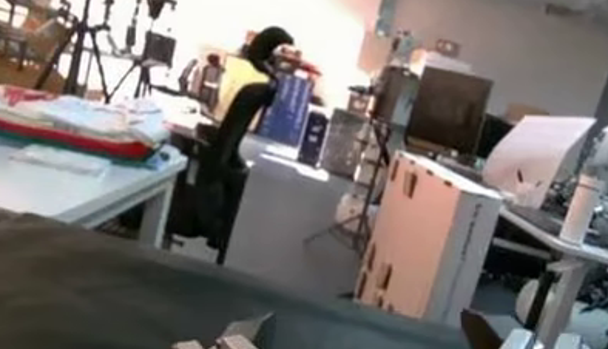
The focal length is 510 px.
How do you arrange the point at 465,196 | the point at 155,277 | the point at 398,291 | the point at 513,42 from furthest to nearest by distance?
the point at 513,42, the point at 398,291, the point at 465,196, the point at 155,277

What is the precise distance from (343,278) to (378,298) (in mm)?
1337

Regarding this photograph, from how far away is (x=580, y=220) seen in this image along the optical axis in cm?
134.5

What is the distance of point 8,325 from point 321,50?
6967 millimetres

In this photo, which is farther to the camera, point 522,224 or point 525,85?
point 525,85

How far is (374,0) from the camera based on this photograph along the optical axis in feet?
22.689

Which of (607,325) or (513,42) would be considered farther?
(513,42)

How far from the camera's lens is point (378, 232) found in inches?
71.28

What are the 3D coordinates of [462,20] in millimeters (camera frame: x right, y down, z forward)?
(2145, -2066, 6772)

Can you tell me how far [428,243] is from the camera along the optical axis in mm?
1304

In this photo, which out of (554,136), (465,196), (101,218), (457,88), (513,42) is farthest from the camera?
(513,42)

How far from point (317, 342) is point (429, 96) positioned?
193.1cm

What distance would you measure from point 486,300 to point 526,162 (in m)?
1.188

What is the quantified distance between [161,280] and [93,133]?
486 mm

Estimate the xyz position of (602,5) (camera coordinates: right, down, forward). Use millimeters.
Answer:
(3864, -2187, 6301)

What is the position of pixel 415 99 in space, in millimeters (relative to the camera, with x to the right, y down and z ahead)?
(515, -340, 2300)

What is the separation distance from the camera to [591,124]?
222.5 centimetres

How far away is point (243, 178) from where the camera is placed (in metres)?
2.023

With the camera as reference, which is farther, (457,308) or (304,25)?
(304,25)

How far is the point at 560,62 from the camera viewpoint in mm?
6702

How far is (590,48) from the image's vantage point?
21.815 ft

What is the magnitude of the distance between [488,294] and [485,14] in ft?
15.167

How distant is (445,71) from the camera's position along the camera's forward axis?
2226 mm
